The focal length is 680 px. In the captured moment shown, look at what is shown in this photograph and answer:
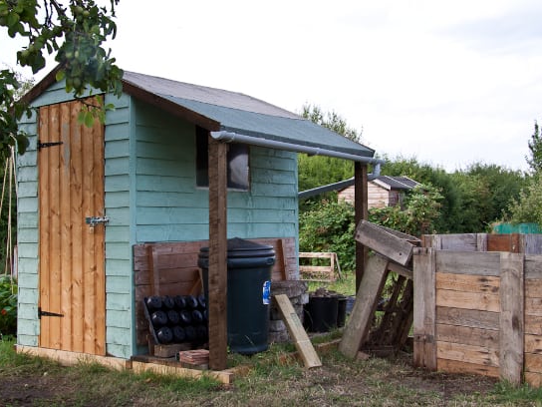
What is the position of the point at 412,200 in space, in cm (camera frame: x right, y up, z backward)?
(370, 9, -1776)

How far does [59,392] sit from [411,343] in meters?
3.69

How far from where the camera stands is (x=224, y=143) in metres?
6.05

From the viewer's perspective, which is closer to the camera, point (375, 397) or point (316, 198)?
point (375, 397)

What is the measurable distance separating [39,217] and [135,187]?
155cm

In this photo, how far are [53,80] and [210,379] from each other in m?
3.72

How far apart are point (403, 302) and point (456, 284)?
1.09m

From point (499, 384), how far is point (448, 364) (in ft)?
1.97

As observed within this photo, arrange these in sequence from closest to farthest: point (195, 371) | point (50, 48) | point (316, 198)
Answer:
point (50, 48)
point (195, 371)
point (316, 198)

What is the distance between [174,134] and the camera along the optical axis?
7151mm

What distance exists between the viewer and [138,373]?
6.46 meters

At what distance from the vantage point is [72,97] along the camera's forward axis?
723cm

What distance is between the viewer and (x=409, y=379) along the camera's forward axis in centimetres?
615

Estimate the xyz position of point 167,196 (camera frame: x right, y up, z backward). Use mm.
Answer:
(-1073, 78, -7049)

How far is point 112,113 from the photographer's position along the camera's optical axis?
6.87 meters

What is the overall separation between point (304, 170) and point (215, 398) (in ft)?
57.2

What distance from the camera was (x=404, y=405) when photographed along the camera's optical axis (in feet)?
17.5

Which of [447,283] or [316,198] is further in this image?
[316,198]

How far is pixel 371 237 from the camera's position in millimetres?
7043

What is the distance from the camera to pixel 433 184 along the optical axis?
24.2m

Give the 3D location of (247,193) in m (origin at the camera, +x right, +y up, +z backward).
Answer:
(-0.28, 0.13, -8.21)

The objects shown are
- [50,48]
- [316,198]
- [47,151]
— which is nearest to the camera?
[50,48]

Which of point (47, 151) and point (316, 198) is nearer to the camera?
point (47, 151)
